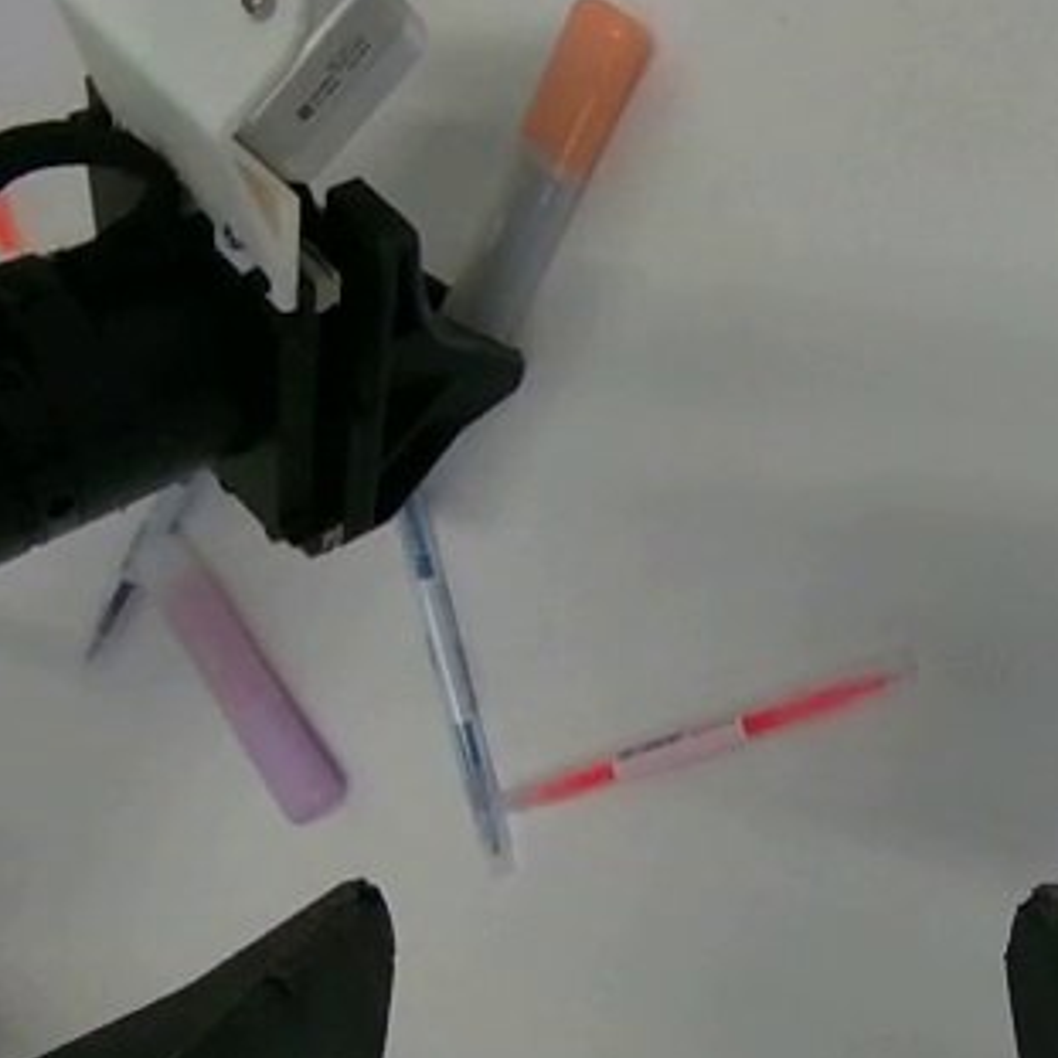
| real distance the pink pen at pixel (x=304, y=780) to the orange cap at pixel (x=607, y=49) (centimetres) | 26 |
